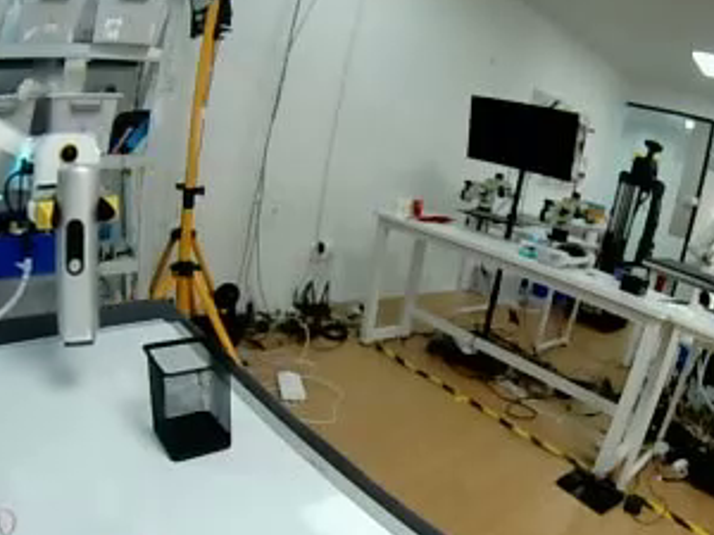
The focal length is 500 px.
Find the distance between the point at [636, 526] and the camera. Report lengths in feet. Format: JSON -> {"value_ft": 5}
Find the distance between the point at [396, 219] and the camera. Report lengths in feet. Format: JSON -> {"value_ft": 8}
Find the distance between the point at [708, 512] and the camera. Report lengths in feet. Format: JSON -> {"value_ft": 5}
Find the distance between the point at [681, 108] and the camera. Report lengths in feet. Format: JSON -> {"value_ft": 16}
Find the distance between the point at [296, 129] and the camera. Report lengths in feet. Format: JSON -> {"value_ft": 9}
